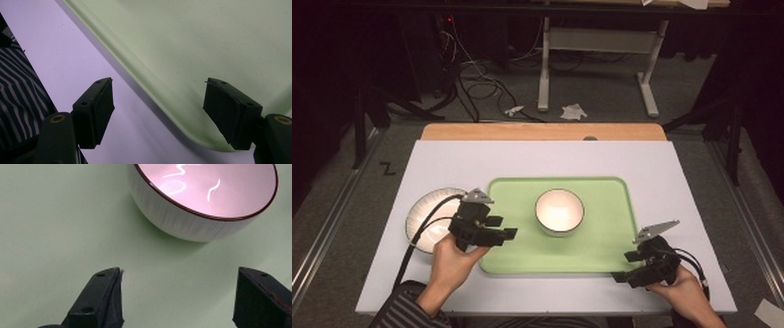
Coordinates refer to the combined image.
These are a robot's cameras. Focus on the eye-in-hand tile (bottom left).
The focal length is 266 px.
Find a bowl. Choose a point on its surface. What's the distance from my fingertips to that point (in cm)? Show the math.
Where the fingertips would meet: at (176, 294), depth ≈ 11.4 cm
Bowl: at (203, 181), depth ≈ 24.2 cm
Ahead = object depth - fingertip depth = 24.2 - 11.4 = 12.8 cm
Right of the fingertips ≈ 3.5 cm
Down from the fingertips ≈ -9.4 cm
Straight-line distance = √(ahead² + right² + down²) = √(12.8² + 3.5² + (-9.4)²) = 16.3 cm
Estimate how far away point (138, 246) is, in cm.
22.3
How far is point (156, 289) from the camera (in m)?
0.212
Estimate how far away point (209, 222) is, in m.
0.170
